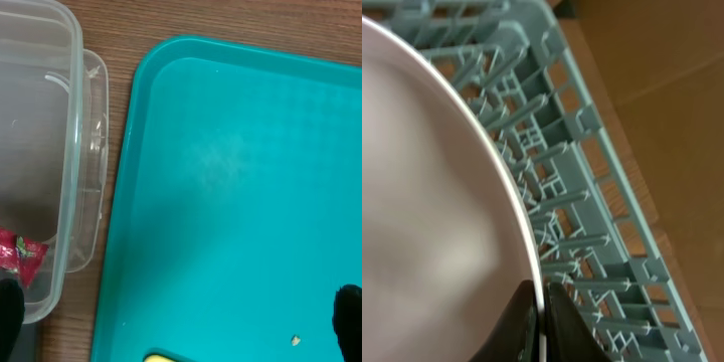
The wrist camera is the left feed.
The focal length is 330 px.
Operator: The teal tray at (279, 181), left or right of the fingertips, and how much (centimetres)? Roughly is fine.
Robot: Close to 9 centimetres right.
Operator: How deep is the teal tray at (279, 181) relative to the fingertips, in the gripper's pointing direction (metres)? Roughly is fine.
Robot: About 0.20 metres along the axis.
